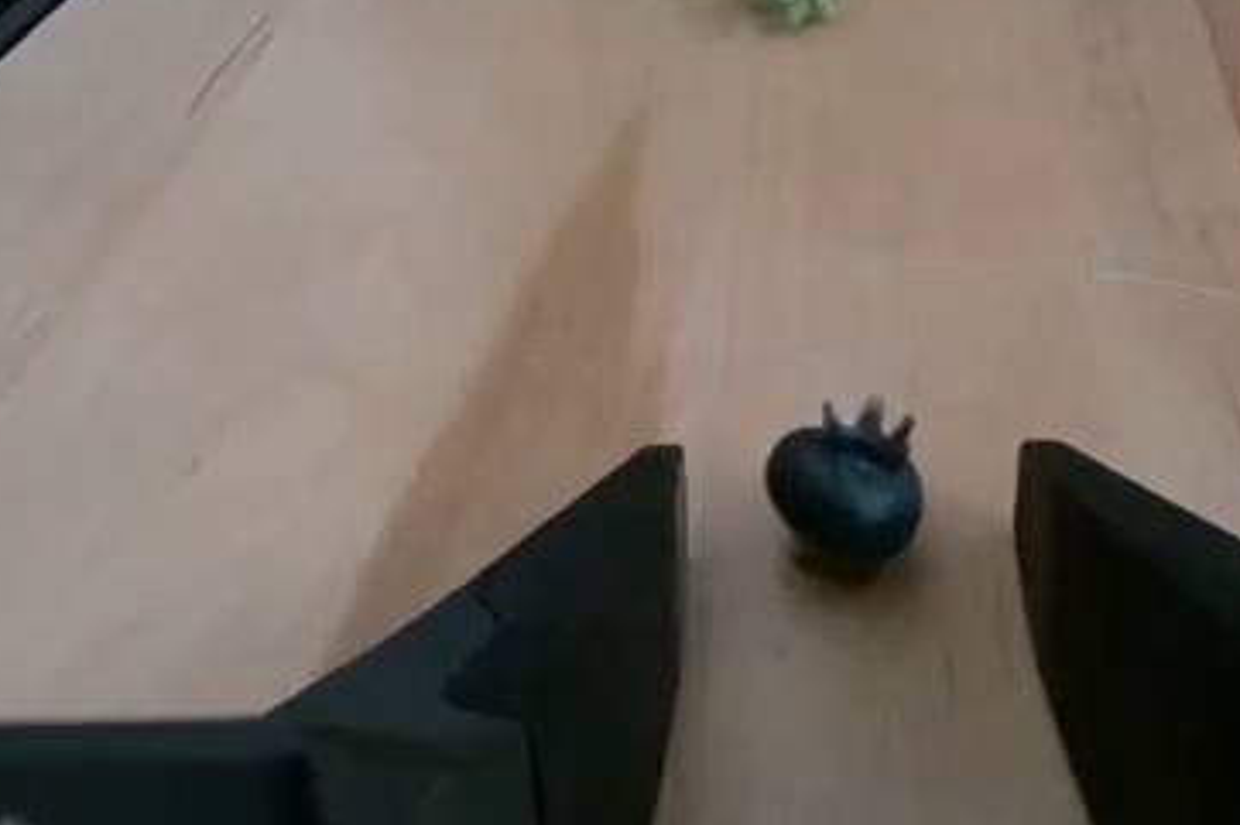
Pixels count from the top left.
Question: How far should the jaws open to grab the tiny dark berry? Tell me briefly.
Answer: About 15mm.

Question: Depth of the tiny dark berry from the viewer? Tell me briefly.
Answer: 104mm or so.

